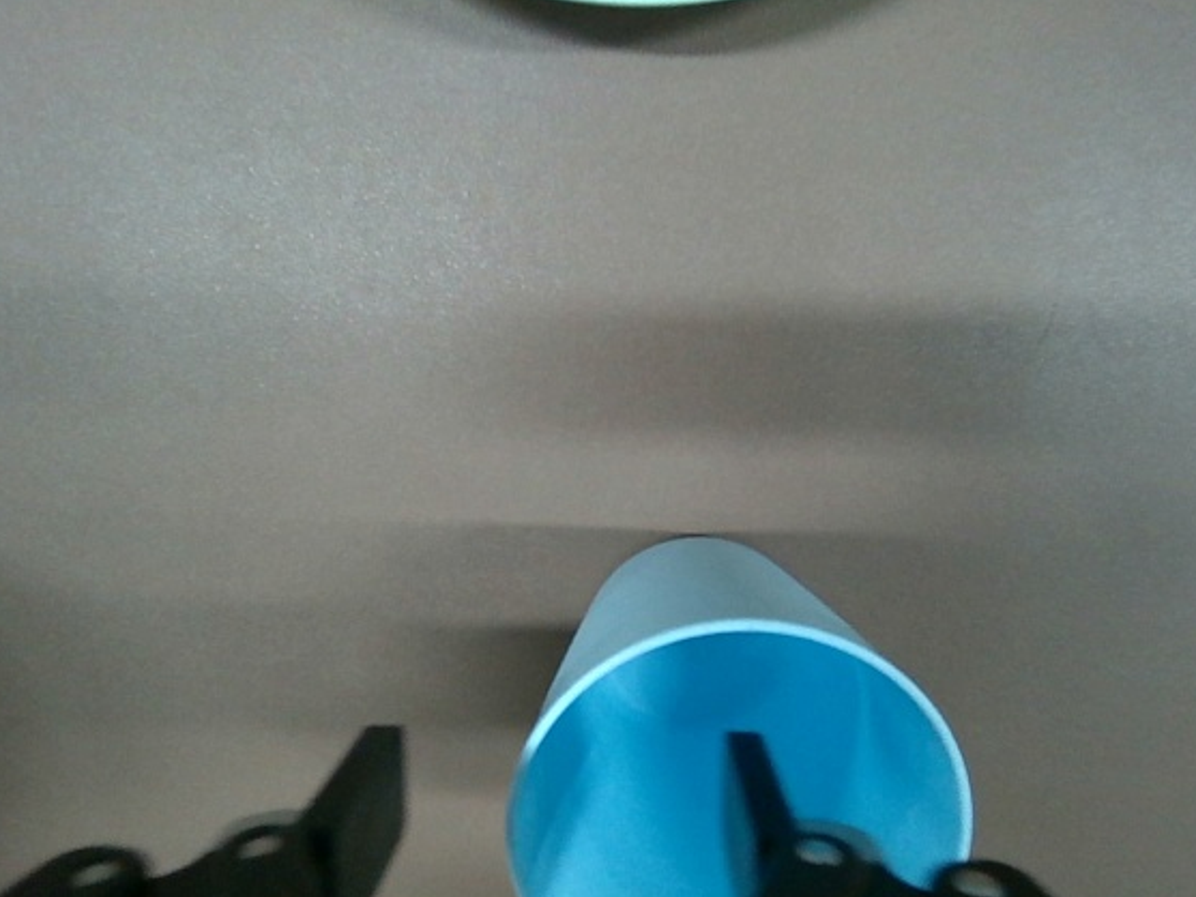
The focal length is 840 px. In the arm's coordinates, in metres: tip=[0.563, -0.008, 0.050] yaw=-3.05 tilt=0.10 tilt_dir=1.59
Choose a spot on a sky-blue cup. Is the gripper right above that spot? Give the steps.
Sky-blue cup: pixel (647, 848)
Going straight down, the gripper lands at: (562, 797)
Error right in the image: about 0.017 m
Error up in the image: about -0.021 m
Image right, in the arm's axes = (cos(yaw), sin(yaw)) = (cos(-3.05), sin(-3.05)) = (-0.996, -0.091)
Image up, in the arm's axes = (-sin(yaw), cos(yaw)) = (0.091, -0.996)
Move = error right * image right + error up * image up = 0.017 * (-0.996, -0.091) + (-0.021) * (0.091, -0.996) = (-0.019, 0.019) m
Target = tip + move = (0.563, -0.008) + (-0.019, 0.019) = (0.544, 0.011) m
Distance to move = sqrt((-0.019)^2 + 0.019^2) = 0.027 m
Lined up (within 0.02 m)? 0.027 >= 0.02, so no
